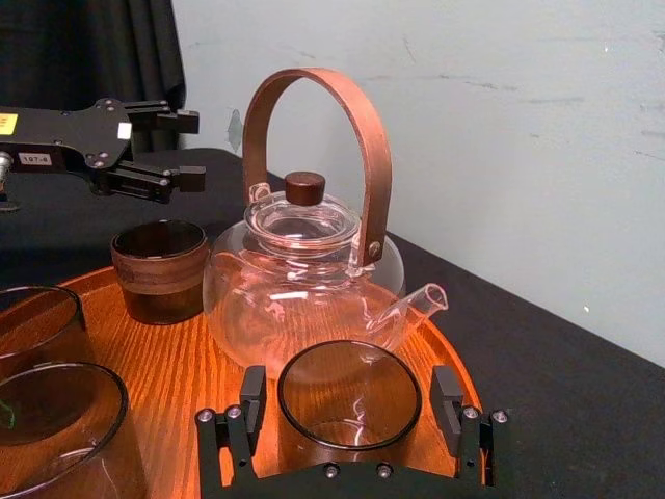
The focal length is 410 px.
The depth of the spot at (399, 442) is 16 centimeters.
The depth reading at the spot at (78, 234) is 45 centimeters.
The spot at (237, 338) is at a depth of 26 centimeters.
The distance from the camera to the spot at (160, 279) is 30 centimeters.
